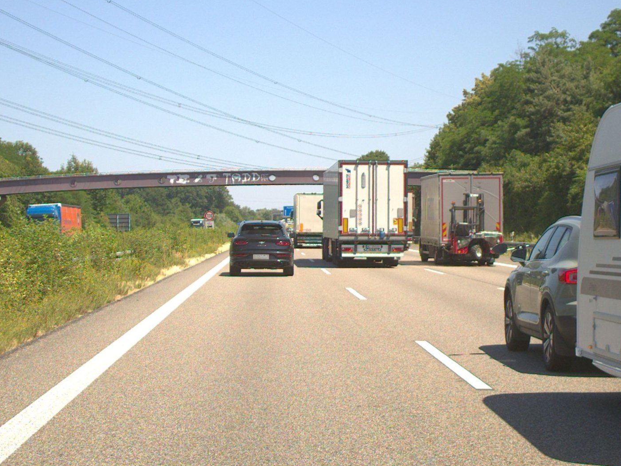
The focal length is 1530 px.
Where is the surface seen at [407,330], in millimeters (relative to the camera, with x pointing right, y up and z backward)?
(1405, -1407, -22160)

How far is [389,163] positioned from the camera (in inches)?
2199

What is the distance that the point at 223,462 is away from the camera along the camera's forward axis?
9953 millimetres

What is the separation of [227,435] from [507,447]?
2035mm

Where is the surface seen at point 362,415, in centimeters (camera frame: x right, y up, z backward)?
(42, -146, -1229)

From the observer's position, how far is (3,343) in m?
17.8

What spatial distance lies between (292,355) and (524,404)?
17.5 feet

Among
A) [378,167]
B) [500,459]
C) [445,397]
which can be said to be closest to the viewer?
[500,459]

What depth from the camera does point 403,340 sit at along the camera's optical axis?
803 inches

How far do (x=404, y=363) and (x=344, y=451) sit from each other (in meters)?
6.63

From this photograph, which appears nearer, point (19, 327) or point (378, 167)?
point (19, 327)

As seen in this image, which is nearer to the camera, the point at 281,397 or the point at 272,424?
the point at 272,424

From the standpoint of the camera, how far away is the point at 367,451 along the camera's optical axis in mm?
10259

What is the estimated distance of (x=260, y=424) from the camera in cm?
1181

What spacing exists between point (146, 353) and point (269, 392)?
14.6ft

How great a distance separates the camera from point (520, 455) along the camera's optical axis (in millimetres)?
10224

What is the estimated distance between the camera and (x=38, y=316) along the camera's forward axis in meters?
22.0

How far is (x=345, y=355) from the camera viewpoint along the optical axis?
17.9 meters

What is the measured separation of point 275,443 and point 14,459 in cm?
184

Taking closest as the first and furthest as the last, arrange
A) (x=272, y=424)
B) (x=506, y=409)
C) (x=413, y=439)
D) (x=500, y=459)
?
(x=500, y=459) < (x=413, y=439) < (x=272, y=424) < (x=506, y=409)

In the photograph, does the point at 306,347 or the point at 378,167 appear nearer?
the point at 306,347

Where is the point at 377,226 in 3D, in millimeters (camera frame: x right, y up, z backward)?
(2459, 240, -55997)

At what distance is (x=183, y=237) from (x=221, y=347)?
130 feet
